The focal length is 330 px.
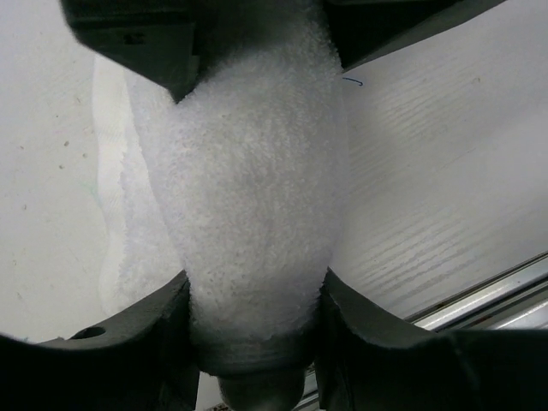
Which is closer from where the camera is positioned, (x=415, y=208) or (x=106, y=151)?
(x=415, y=208)

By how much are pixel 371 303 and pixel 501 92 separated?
0.156 metres

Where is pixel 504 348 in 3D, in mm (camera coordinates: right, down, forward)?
(22, 14, 33)

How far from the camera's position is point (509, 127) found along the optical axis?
0.582 ft

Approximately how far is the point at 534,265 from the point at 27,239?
11.81 inches

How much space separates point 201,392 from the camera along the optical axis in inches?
7.53

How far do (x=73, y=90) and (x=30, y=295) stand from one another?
0.137 metres

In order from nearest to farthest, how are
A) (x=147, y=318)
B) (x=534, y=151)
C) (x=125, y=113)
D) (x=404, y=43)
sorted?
(x=147, y=318)
(x=404, y=43)
(x=534, y=151)
(x=125, y=113)

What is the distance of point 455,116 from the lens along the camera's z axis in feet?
0.597

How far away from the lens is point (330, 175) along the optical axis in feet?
0.358

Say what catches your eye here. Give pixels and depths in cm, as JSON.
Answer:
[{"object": "white towel", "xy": [258, 197], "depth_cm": 10.0}]

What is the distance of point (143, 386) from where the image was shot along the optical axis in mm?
68

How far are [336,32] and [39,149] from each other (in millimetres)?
208

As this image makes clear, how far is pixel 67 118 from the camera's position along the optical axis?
0.717 ft

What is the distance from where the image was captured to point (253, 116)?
10.1cm

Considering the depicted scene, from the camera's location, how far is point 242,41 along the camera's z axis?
0.101 meters

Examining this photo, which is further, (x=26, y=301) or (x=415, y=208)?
(x=26, y=301)

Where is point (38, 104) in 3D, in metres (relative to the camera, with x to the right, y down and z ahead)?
(-0.163, -0.070, 0.223)
